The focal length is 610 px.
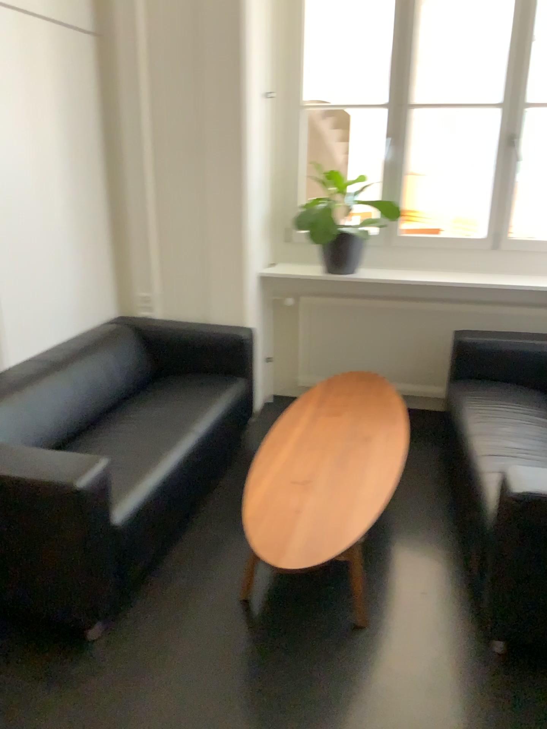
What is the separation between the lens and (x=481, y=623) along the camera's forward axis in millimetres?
2133

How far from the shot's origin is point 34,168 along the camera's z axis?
2689mm

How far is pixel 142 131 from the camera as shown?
11.0 feet

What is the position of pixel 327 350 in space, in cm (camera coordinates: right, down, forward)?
(35, -4, 387)

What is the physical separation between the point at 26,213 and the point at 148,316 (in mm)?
1135

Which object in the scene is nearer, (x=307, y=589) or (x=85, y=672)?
(x=85, y=672)

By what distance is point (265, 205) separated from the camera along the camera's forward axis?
11.6 feet

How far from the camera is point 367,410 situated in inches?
115

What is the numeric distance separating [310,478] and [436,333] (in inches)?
66.9

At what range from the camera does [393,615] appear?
2170 millimetres

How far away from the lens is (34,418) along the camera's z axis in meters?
2.44

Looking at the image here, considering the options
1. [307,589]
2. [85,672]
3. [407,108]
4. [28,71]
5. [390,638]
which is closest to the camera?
[85,672]

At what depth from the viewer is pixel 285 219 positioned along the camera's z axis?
3807 millimetres

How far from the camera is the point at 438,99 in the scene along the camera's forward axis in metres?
3.41

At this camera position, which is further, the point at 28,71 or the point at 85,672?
the point at 28,71

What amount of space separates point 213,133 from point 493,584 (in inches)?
99.9

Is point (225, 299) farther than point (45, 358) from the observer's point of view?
Yes

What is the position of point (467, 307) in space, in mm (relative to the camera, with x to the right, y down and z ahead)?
(1138, -286, 3553)

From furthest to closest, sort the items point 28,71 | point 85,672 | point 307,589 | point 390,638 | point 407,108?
1. point 407,108
2. point 28,71
3. point 307,589
4. point 390,638
5. point 85,672

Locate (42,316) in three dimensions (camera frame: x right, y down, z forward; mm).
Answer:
(-1082, -190, 2867)

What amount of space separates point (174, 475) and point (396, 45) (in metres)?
2.64

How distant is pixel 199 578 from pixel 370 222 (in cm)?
218

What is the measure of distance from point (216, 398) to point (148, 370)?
0.55m
